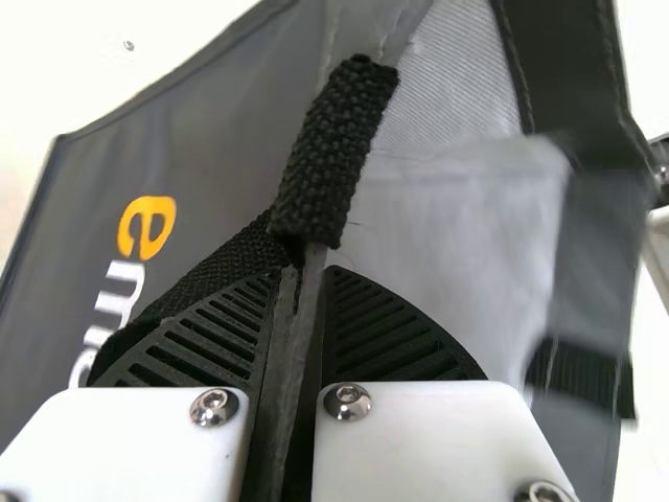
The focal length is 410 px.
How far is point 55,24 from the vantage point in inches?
20.56

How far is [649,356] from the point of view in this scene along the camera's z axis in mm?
443

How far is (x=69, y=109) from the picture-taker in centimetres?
50.6

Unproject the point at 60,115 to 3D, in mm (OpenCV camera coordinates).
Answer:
(-339, -166, 500)

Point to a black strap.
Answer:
[337, 145]

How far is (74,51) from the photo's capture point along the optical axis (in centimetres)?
52.7

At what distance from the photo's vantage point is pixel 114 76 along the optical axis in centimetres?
54.7

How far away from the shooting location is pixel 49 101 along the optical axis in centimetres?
49.8

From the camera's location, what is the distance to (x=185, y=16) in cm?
49.8

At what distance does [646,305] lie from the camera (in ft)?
1.414
